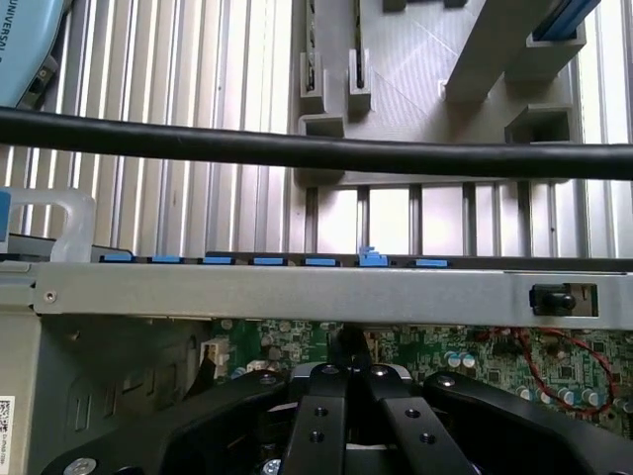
- How far does the camera sit from pixel [26, 40] (cm)?
- Roughly 30.3 cm
- Okay, pixel [464, 345] versus pixel [192, 123]: which one's closer to the camera?
- Pixel [464, 345]
- Which object, pixel [571, 450] or pixel [137, 225], has more distance to the camera?
- Pixel [137, 225]
